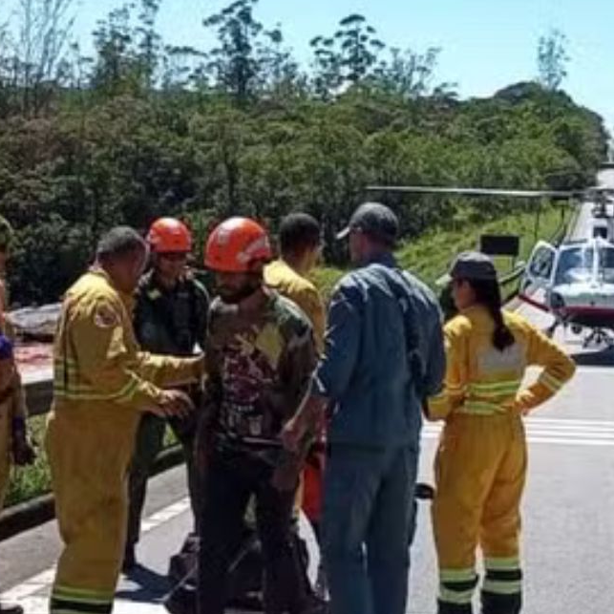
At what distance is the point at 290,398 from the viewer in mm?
6891

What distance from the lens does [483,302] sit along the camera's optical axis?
23.9 ft

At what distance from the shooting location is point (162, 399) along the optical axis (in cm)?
649

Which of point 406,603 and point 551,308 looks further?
point 551,308

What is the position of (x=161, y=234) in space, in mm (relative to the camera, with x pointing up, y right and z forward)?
(397, -794, 8741)

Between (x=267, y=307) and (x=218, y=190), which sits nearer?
(x=267, y=307)

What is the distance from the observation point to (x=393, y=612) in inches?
265

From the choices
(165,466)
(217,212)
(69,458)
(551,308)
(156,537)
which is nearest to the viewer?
(69,458)

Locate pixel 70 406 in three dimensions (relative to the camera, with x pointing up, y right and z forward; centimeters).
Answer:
(-41, -98, 661)

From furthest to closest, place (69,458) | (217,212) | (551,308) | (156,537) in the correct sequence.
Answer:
(217,212) > (551,308) > (156,537) > (69,458)

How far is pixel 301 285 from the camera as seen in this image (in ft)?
26.1

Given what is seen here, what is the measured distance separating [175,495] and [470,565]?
491cm

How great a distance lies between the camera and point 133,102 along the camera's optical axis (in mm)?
76273

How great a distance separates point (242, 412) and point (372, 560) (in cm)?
85

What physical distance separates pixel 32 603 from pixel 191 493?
97 centimetres

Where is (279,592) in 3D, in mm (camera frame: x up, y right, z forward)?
(-1274, -124, 7061)

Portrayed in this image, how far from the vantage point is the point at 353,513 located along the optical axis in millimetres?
6577

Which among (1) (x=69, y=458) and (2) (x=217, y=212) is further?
(2) (x=217, y=212)

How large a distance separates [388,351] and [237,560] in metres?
1.42

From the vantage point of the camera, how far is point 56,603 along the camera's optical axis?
6.56 metres

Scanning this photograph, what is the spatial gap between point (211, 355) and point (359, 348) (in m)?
0.75

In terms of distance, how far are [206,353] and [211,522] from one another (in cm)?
74

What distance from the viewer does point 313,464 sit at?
7.74 meters
